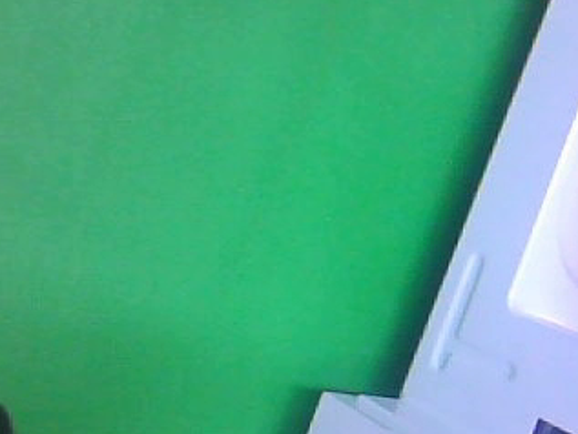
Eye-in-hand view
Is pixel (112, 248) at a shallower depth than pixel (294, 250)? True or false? True
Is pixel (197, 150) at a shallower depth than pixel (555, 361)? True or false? False
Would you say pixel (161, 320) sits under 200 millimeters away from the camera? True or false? False
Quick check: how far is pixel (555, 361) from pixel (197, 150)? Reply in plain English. My estimate is 114 millimeters.
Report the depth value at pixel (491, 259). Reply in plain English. It's 288 millimeters away.
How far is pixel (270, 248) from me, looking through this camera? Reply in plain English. I'd estimate 287 millimeters.
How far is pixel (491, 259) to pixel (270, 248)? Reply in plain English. Roughly 71 millimeters.
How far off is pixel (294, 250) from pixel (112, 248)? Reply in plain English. It's about 65 millimeters.
